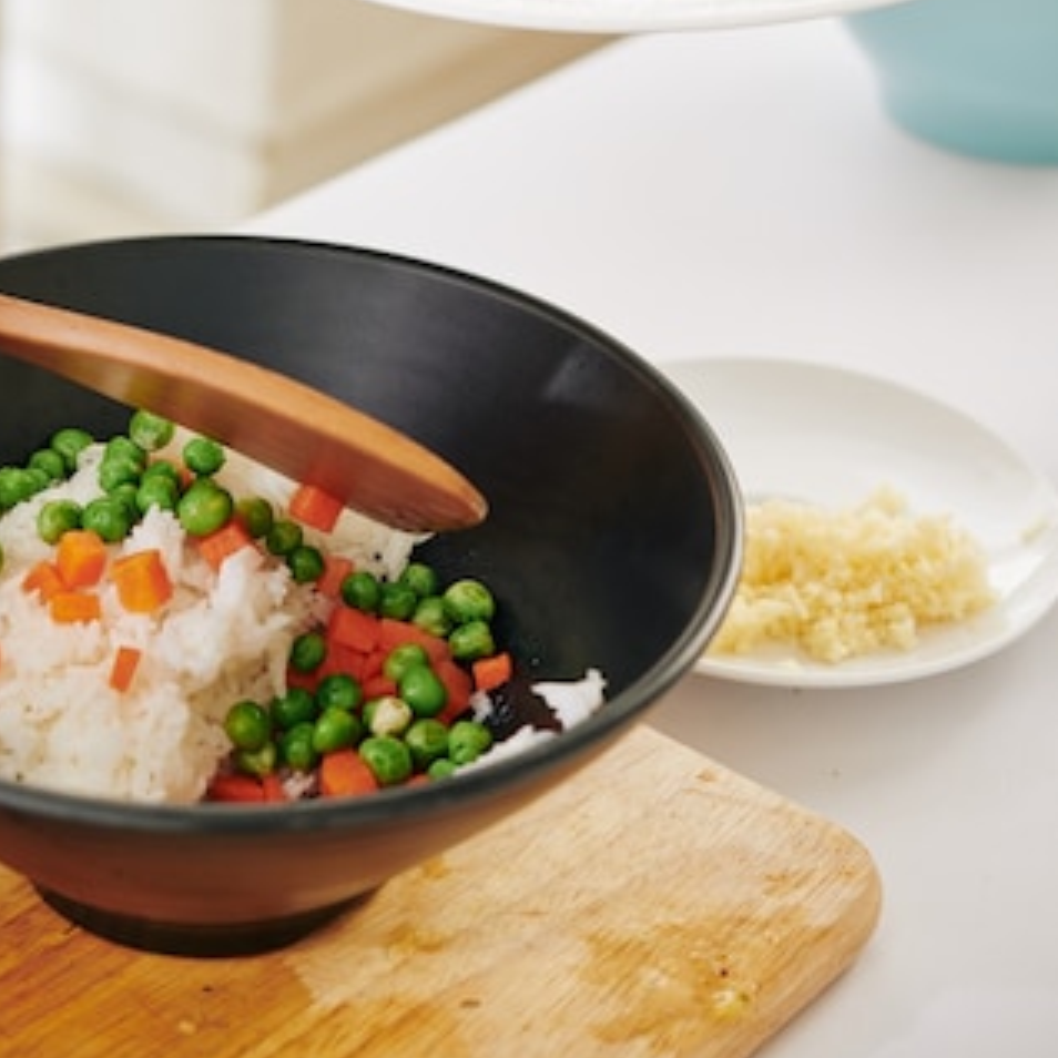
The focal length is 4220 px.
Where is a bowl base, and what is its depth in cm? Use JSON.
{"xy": [201, 933], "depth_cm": 97.7}
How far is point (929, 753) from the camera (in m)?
1.10
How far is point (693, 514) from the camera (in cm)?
100.5
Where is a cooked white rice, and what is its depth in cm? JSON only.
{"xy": [71, 663], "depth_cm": 100.1}
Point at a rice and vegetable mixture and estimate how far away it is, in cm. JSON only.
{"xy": [181, 633], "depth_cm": 100.5}
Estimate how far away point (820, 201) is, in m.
1.40
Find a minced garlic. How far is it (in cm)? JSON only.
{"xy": [850, 577], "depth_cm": 112.5}
